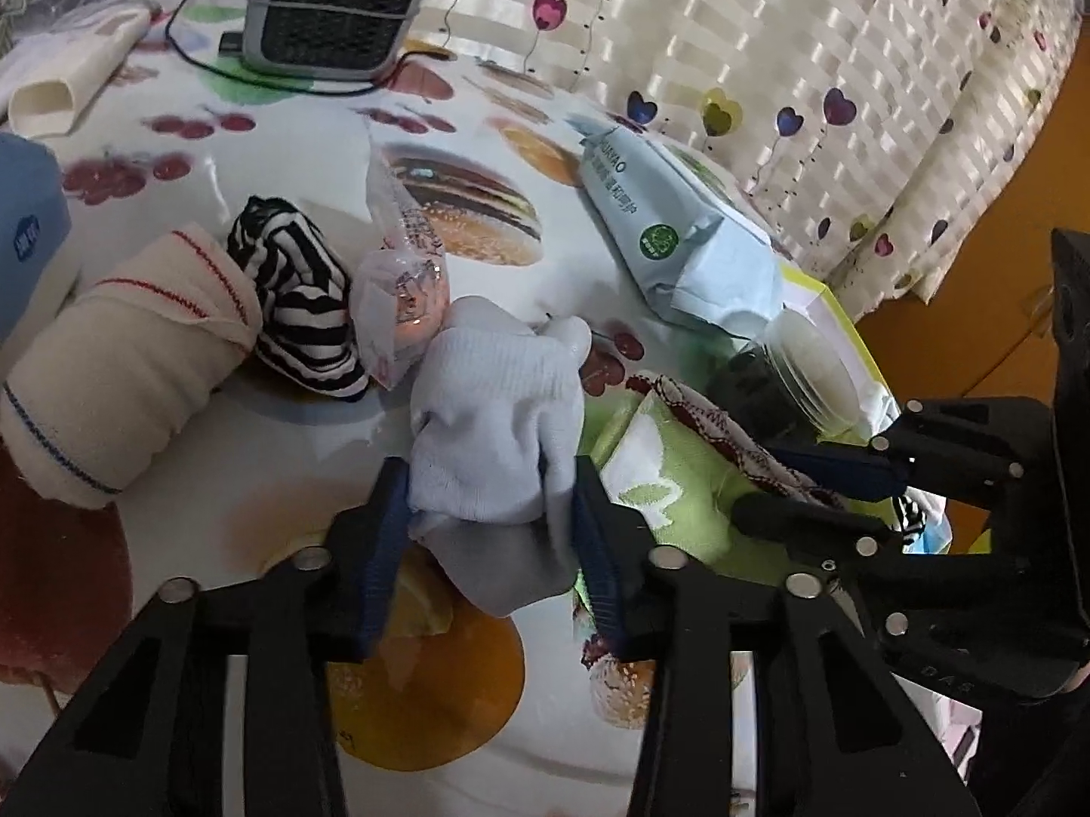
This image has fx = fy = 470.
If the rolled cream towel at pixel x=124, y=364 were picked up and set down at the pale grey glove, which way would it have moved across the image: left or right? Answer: right
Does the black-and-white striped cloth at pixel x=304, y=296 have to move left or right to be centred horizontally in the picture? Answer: right
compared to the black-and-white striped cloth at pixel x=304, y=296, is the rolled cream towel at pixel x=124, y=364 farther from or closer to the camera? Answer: closer
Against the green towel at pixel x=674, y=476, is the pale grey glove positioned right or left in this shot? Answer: left
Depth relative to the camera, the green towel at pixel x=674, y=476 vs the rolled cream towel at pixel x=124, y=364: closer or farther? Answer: farther
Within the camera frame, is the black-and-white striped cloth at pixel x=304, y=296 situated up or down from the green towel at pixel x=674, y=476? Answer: up
